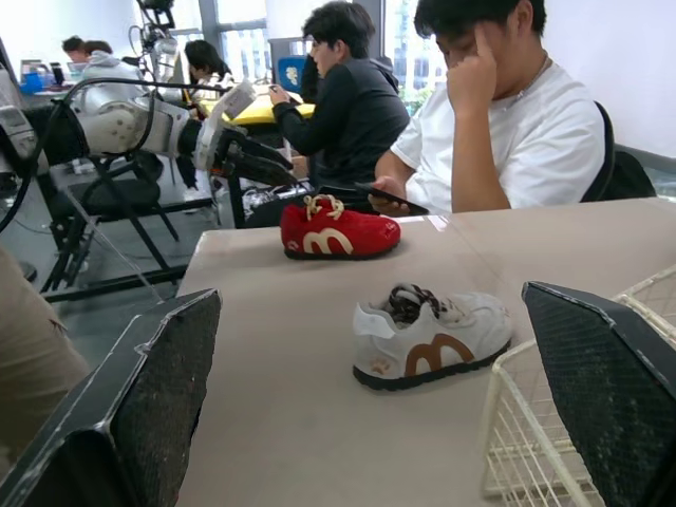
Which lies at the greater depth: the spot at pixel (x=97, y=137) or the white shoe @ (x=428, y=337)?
spot at pixel (x=97, y=137)
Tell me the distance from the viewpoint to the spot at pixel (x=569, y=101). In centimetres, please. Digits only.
72.9
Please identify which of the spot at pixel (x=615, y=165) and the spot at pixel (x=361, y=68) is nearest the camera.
spot at pixel (x=615, y=165)
